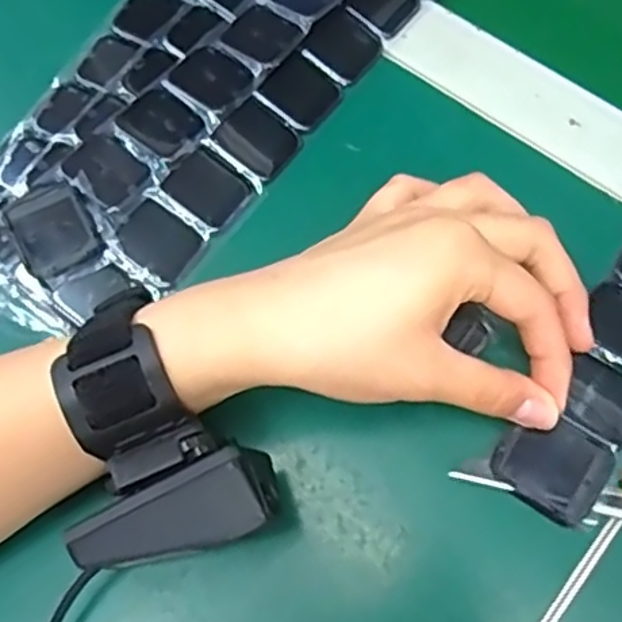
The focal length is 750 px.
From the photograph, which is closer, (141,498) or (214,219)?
(141,498)

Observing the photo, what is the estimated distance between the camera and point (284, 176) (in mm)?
348

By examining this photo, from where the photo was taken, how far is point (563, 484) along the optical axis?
27.8cm

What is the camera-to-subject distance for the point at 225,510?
258 millimetres

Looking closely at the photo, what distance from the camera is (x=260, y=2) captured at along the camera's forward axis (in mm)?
373

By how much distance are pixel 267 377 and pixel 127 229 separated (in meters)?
0.120

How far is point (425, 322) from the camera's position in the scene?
0.256m

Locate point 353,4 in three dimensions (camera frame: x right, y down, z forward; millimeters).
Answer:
(21, -154, 367)

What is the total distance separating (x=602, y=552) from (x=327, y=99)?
23.2 cm

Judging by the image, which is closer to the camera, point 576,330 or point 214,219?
point 576,330

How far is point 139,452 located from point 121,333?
0.142 ft

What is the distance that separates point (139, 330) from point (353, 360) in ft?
0.233

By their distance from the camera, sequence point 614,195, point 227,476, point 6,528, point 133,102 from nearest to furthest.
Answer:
point 227,476, point 6,528, point 614,195, point 133,102

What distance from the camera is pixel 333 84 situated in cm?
35.9

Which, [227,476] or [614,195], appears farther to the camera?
[614,195]

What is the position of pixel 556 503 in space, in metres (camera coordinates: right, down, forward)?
(0.091, 0.071, 0.277)

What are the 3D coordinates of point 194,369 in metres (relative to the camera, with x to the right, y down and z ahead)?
(-0.038, 0.019, 0.253)

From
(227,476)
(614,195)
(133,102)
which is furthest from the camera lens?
(133,102)

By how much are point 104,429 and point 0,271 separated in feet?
0.405

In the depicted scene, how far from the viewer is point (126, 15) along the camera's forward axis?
388 mm

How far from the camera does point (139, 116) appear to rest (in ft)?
1.171

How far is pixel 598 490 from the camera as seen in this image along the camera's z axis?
0.900 feet

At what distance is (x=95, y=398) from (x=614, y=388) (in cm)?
19.4
